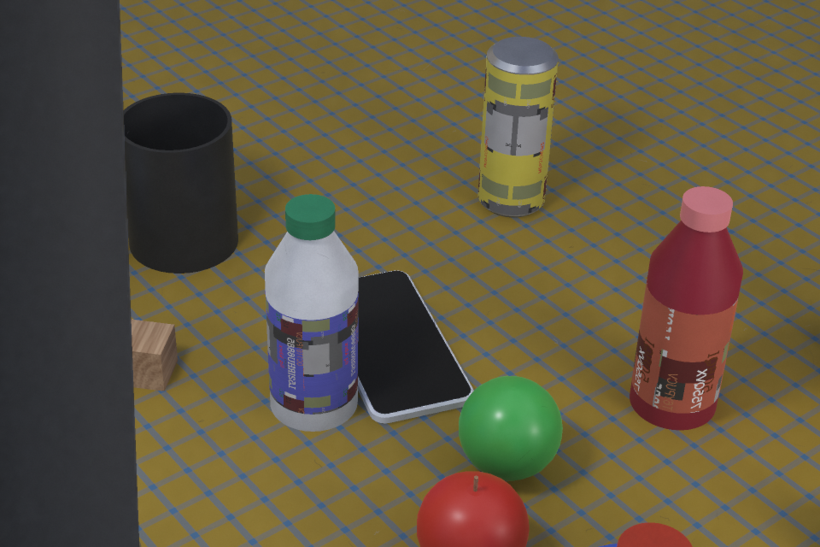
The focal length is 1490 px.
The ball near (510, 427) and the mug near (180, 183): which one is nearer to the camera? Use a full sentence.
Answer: Of the ball near (510, 427) and the mug near (180, 183), the lower depth value goes to the ball.
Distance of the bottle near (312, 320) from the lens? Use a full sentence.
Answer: The camera sees the bottle near (312, 320) at a depth of 0.908 metres.
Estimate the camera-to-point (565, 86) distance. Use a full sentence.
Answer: From where the picture was taken, point (565, 86) is about 1.327 metres away.
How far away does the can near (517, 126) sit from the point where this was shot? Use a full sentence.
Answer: Looking through the camera, the can near (517, 126) is about 1.108 metres away.
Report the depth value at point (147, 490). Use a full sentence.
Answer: The camera sees point (147, 490) at a depth of 0.919 metres.
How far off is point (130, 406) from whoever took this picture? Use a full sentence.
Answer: Point (130, 406) appears at a camera distance of 0.528 metres.
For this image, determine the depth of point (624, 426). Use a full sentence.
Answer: Point (624, 426) lies at roughly 0.975 metres from the camera.
